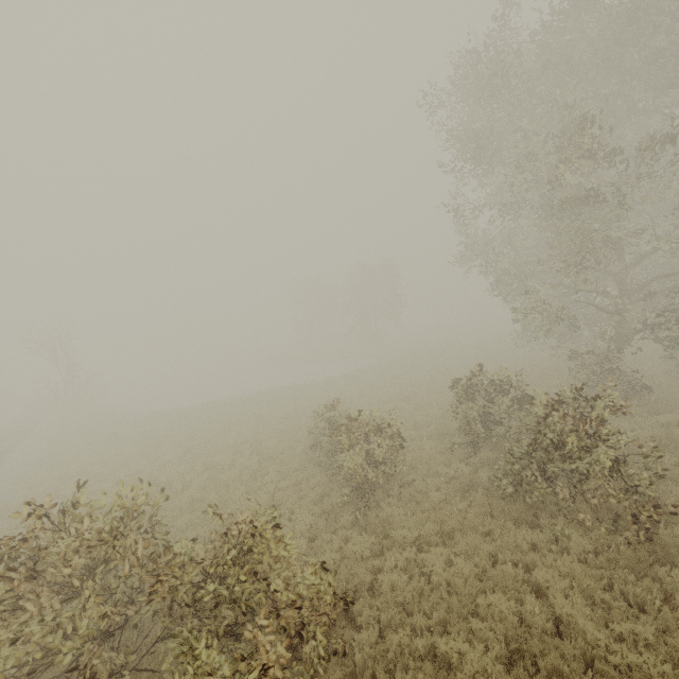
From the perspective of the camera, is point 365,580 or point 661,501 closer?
point 365,580

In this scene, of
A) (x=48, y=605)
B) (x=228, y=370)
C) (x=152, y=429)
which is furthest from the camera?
(x=228, y=370)

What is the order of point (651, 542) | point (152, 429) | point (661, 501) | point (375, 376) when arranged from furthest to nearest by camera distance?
point (375, 376)
point (152, 429)
point (661, 501)
point (651, 542)

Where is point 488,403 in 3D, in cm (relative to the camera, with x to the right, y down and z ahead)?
(470, 202, 1070)

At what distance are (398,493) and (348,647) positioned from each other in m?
4.34

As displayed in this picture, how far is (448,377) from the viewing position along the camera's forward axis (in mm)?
21641

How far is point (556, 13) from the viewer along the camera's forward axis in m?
13.8

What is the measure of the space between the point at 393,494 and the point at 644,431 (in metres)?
8.60

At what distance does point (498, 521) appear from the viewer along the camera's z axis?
784 centimetres

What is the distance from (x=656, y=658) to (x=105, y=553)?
7839 mm

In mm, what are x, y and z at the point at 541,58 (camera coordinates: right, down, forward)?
(8520, -11830, 14312)

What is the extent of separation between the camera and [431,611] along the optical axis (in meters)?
6.12

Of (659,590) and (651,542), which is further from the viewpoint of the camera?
(651,542)

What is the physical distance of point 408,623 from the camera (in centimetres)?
593

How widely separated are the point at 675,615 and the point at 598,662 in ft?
5.28

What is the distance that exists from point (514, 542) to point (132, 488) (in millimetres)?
7456

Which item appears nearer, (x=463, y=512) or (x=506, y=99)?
(x=463, y=512)

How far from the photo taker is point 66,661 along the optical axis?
4.33 metres

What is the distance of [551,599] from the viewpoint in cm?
557

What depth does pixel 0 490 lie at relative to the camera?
574 inches

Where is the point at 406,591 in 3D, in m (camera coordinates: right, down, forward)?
(1.22, 4.58, 6.17)
